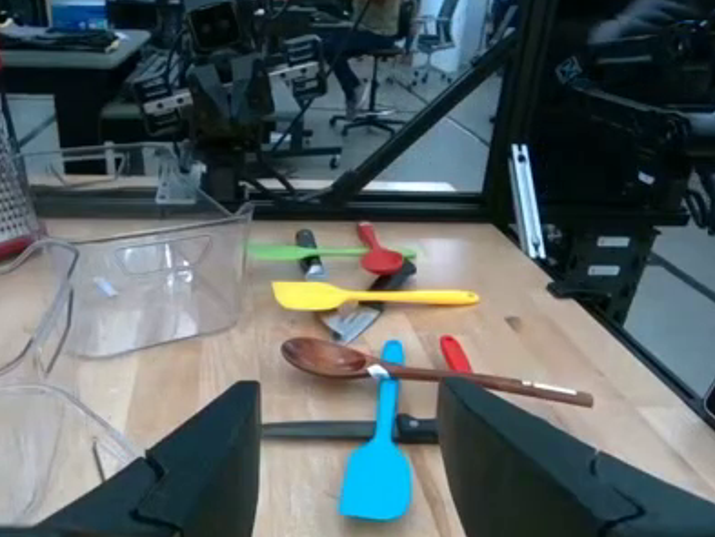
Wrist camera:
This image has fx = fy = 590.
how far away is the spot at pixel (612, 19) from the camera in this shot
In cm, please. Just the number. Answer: 79.0
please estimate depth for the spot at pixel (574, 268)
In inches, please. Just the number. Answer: 33.7
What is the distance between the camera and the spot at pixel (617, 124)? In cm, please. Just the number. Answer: 83.2
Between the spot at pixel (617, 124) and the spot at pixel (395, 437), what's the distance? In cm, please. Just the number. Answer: 62.2
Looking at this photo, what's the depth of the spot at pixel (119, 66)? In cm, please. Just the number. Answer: 101.4
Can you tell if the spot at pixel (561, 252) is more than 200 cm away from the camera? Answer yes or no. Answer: No.
